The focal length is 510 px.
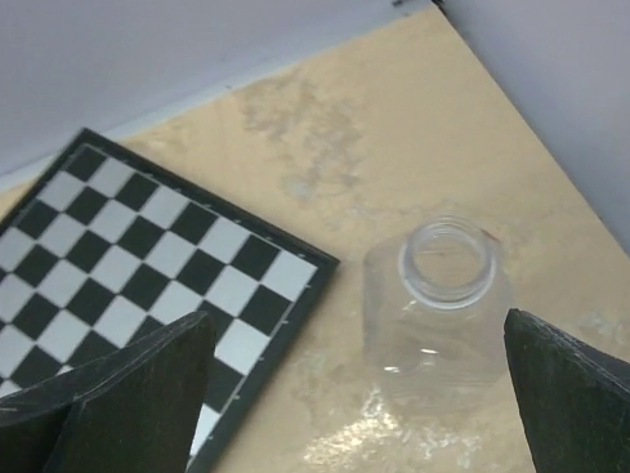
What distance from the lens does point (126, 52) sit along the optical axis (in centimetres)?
52.8

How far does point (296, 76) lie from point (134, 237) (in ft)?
0.790

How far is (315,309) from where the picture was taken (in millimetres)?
442

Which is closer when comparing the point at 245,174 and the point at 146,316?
the point at 146,316

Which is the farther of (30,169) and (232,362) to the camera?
(30,169)

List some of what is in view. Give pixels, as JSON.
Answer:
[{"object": "uncapped clear bottle", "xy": [436, 318]}]

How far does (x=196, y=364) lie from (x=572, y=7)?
0.418 meters

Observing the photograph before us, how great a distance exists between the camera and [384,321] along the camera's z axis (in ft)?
1.400

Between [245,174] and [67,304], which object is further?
[245,174]

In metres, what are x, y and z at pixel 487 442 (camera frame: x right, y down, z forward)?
(0.133, 0.159, 0.372)

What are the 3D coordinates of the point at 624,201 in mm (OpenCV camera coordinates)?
(270, -31, 420)

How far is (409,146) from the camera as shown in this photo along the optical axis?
1.634 feet

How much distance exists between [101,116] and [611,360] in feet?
1.896

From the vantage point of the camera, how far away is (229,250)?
0.459 metres

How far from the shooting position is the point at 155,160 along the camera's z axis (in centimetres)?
54.4

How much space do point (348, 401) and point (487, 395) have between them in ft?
0.366

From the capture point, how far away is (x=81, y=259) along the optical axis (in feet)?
1.582

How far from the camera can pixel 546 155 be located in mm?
467
